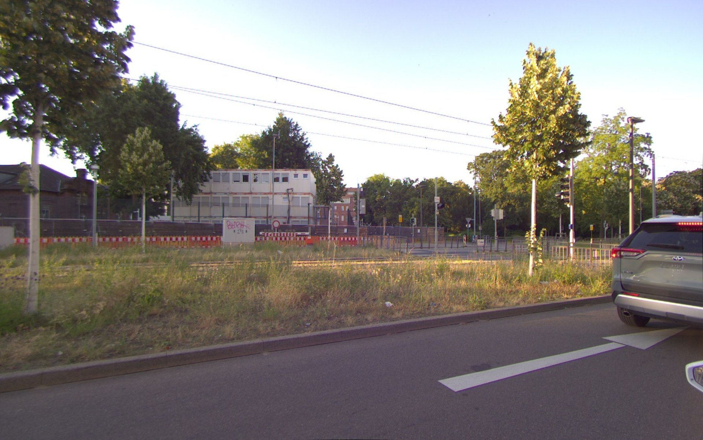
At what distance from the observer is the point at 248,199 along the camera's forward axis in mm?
44104

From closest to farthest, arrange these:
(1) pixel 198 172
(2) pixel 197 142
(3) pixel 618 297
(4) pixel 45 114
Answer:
(3) pixel 618 297, (4) pixel 45 114, (2) pixel 197 142, (1) pixel 198 172

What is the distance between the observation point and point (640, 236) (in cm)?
488

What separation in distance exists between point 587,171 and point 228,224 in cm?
6161

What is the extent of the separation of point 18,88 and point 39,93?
10.4 inches

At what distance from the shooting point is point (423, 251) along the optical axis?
20.6 metres

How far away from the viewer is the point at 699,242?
4.30 meters

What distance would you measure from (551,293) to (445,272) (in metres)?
2.22

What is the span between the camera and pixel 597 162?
62.7 m

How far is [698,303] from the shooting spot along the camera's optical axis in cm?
417

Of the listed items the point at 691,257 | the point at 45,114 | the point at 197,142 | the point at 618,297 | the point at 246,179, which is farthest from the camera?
the point at 246,179

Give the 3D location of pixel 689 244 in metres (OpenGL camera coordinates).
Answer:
(4.02, -0.25, -4.33)

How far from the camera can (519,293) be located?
6.99 meters

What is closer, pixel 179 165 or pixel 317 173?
pixel 317 173

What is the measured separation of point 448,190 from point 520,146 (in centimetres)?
4416

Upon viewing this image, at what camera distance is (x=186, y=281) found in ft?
26.4

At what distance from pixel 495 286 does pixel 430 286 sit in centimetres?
130

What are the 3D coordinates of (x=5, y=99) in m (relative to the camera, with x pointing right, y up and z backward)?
(-4.88, 1.66, -5.05)

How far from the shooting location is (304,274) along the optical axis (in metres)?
7.01

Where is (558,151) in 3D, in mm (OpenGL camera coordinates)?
(5518, 1840, -9752)

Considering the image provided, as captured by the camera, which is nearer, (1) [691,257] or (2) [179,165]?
(1) [691,257]

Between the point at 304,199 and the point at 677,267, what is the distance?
41.1 m

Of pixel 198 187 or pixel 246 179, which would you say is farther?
pixel 246 179
